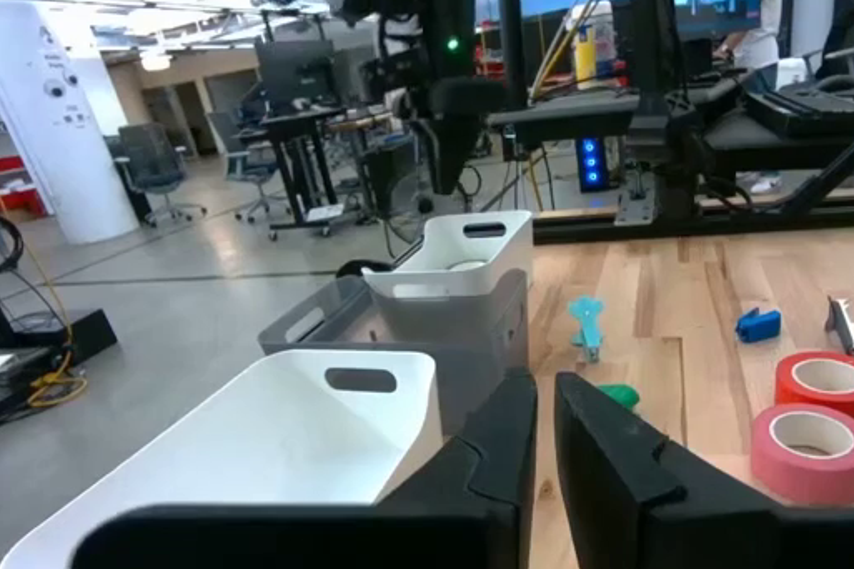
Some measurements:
In the eye-in-hand camera, the up/down gap between the gripper's aim and the small white bin near (295,438) is 19.0 centimetres down.
The lateral offset of the small white bin near (295,438) from the gripper fingertips is 16.7 centimetres to the left.
In camera coordinates, the tape near (813,445) has a depth of 32.7 centimetres.
The lateral correction needed for the tape near (813,445) is to the right.
The small white bin near (295,438) is at a depth of 42.0 centimetres.
